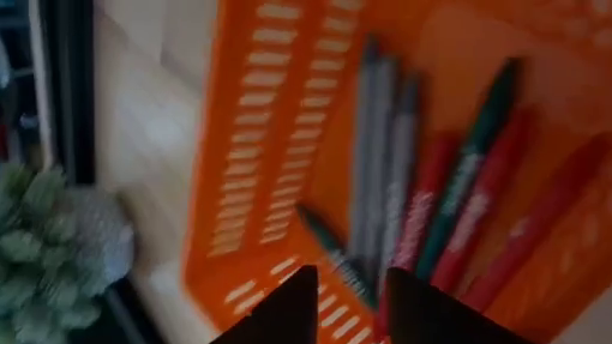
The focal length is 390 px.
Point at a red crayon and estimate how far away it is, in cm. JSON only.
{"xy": [563, 189], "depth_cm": 10.7}
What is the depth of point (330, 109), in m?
0.16
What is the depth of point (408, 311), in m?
0.09
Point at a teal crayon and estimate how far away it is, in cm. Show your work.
Location: (328, 240)
Opposite edges: (303, 205), (373, 308)
Span in pixels = √((373 − 303)² + (308 − 205)²) = 125 px
Actual span ≈ 5.8 cm
Distance from the camera = focal length × actual span / span in pixels = 390 × 5.8 / 125 = 18.1 cm
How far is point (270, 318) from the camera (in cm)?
7.2
